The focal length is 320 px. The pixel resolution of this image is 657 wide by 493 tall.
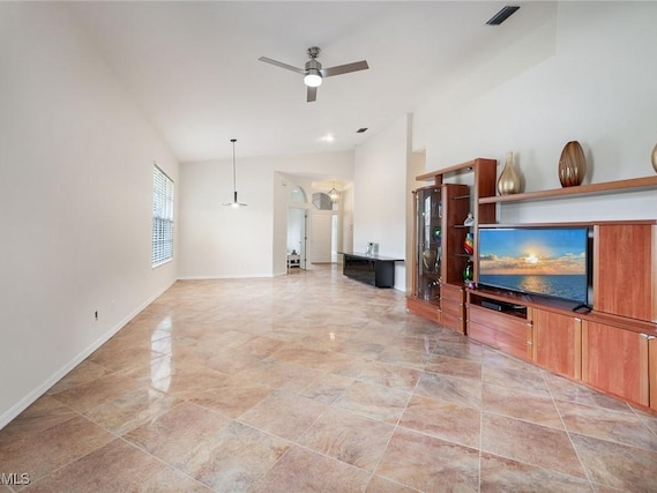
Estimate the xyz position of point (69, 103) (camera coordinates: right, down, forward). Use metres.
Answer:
(-2.23, -1.23, 2.69)

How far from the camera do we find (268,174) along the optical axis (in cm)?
864

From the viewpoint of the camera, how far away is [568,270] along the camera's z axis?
292 cm

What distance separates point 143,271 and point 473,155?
5.31 meters

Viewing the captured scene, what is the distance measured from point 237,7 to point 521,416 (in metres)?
3.94

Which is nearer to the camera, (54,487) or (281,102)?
(54,487)

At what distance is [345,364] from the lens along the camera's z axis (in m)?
2.98

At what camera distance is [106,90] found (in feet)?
11.3

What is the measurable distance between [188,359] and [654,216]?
414 centimetres

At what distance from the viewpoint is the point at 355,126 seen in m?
6.70

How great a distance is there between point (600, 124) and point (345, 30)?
256 centimetres

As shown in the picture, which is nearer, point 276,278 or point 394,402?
point 394,402

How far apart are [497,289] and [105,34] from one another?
4.82 meters

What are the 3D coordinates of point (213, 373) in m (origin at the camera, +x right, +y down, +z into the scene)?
(-1.00, 1.10, 2.73)

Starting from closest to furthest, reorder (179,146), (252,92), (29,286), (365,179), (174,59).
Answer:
1. (29,286)
2. (174,59)
3. (252,92)
4. (179,146)
5. (365,179)

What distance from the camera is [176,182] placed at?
7728 millimetres

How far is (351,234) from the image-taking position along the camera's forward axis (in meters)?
12.4

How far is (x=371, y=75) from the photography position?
4.37 meters

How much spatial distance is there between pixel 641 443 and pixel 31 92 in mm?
4499

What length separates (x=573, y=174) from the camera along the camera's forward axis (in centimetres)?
292

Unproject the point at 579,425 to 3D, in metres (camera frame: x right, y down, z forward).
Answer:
(1.59, 1.14, 2.08)

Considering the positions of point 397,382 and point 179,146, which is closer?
point 397,382

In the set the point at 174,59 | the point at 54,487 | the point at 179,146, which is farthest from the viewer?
the point at 179,146
